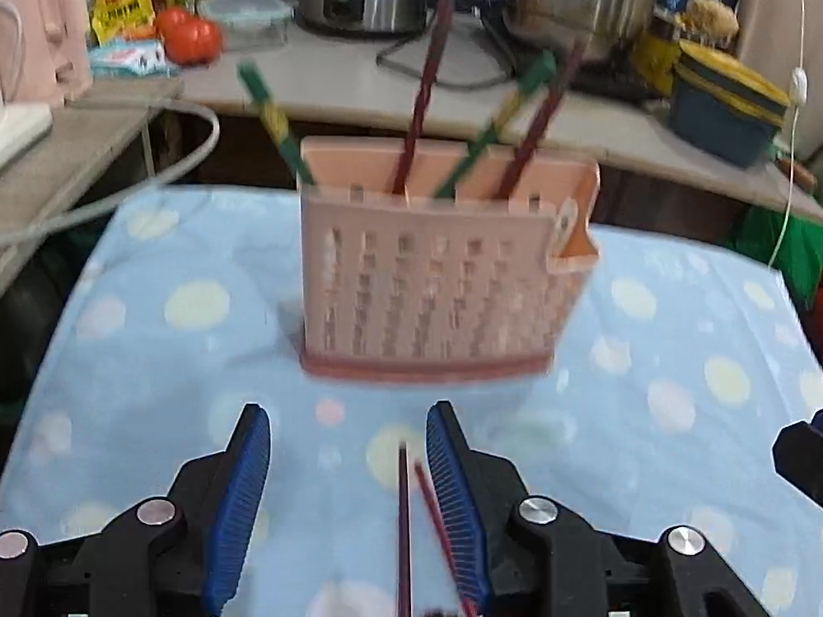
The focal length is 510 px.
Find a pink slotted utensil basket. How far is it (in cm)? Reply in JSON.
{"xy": [416, 288], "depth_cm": 28.4}
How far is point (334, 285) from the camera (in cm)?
28.7
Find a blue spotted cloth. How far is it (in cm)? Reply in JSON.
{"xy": [681, 371], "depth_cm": 34.8}
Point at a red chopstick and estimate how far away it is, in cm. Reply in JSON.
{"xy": [443, 21], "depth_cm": 26.1}
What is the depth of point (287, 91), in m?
0.63
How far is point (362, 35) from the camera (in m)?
0.82
